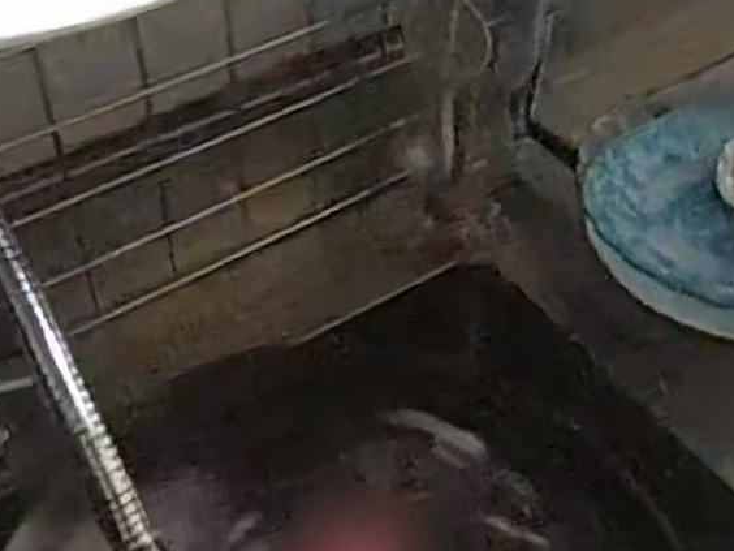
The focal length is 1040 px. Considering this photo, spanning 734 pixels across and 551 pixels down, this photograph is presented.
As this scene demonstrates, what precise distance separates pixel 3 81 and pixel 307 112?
0.188m

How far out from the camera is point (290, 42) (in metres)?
0.605

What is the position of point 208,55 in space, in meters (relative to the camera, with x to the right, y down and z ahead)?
(-0.088, -0.122, 0.579)

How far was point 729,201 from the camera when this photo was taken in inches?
27.97

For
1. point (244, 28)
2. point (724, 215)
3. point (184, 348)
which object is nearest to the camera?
point (244, 28)

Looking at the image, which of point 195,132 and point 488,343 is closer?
point 195,132

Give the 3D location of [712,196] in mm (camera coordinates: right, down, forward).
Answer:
(237, -54, 717)

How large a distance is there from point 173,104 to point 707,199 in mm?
370

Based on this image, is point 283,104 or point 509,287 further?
point 509,287

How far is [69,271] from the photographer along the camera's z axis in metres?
0.602

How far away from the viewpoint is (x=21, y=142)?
20.92 inches

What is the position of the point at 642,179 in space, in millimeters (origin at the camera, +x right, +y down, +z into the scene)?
(193, -67, 733)

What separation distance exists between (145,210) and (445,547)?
0.864 feet

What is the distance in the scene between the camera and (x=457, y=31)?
24.80 inches

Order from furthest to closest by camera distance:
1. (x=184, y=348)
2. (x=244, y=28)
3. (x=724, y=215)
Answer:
(x=724, y=215) > (x=184, y=348) > (x=244, y=28)

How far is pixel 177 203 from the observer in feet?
2.045

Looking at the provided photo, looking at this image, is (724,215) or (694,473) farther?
(724,215)

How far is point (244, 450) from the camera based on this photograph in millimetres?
651

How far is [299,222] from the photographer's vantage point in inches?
25.92

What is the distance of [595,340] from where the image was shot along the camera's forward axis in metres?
0.667

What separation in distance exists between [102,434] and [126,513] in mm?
27

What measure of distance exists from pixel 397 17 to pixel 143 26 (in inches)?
6.23

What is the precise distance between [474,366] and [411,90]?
7.20 inches
